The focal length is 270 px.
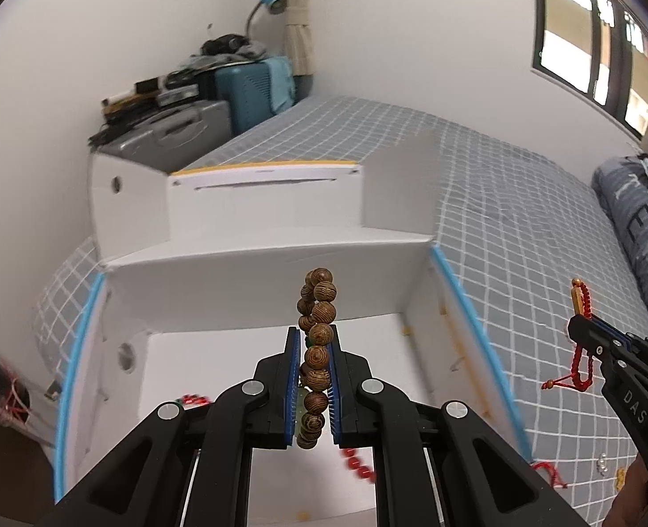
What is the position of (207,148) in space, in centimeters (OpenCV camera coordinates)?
(-37.3, -37.8, 77.4)

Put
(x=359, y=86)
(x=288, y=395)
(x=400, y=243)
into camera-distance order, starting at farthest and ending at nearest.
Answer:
(x=359, y=86) > (x=400, y=243) > (x=288, y=395)

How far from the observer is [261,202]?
443 mm

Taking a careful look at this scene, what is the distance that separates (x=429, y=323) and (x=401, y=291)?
2.14 inches

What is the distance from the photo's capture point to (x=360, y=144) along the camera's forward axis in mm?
789

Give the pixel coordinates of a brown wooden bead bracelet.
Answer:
(316, 322)

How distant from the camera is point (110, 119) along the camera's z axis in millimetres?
536

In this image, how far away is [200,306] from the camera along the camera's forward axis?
0.27 meters

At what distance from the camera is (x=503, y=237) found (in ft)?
1.67

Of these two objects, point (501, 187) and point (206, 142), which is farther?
point (206, 142)

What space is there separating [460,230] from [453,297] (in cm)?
34.1

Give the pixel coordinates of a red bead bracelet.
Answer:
(359, 464)

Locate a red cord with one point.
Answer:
(553, 474)

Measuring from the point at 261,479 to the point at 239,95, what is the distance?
1.03 m

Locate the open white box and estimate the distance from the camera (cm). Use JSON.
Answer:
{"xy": [242, 291], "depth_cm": 26.3}

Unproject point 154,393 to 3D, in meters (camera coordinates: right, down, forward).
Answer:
(-0.187, 0.144, 0.234)

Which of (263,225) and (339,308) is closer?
(339,308)

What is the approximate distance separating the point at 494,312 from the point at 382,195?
0.25 m

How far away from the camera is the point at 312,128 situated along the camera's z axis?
858 mm

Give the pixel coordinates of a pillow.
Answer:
(636, 211)

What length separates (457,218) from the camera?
0.54 metres

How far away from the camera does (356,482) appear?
0.632ft
